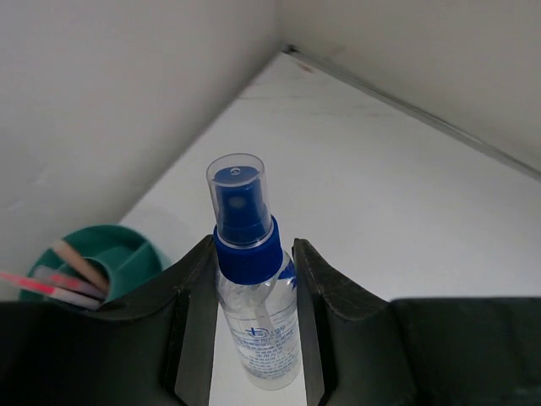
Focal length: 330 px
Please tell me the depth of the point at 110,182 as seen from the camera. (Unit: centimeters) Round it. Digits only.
45
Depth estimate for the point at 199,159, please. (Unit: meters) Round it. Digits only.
0.49
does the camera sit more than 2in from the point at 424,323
no
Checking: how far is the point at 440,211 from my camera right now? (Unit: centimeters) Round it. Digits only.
45
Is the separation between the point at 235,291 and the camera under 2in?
no
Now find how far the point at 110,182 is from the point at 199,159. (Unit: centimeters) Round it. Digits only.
13
